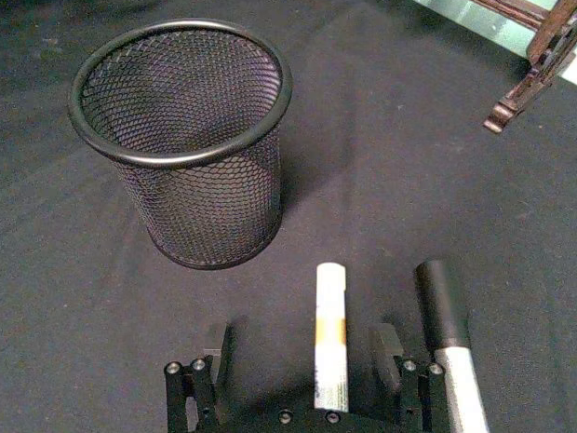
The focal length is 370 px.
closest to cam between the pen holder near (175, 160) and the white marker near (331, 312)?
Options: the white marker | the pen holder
the pen holder
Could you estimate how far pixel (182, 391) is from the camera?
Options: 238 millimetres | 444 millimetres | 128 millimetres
128 millimetres
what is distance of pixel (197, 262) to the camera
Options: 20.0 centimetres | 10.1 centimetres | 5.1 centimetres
20.0 centimetres
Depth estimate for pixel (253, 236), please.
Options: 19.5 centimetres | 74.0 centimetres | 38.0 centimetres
19.5 centimetres
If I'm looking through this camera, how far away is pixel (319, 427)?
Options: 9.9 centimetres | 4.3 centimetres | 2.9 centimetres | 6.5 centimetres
9.9 centimetres
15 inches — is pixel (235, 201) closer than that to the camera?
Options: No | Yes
Yes
